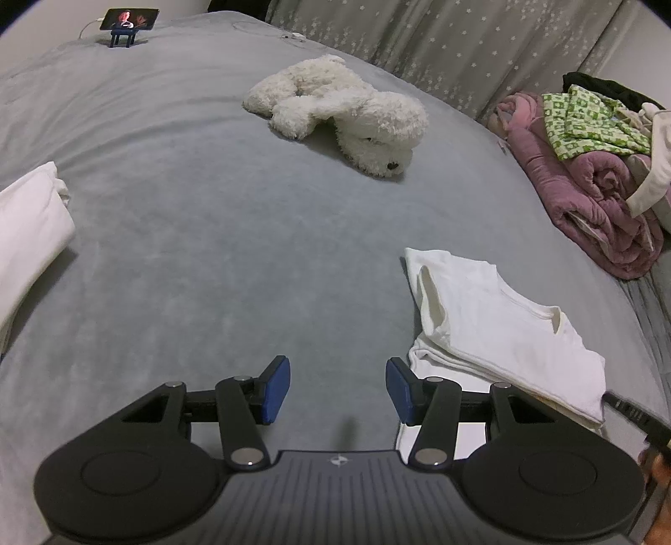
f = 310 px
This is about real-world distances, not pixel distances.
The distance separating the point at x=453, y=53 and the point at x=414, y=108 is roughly 196 centimetres.
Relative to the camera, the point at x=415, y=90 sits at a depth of 101 centimetres.
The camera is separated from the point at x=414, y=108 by 36 centimetres.
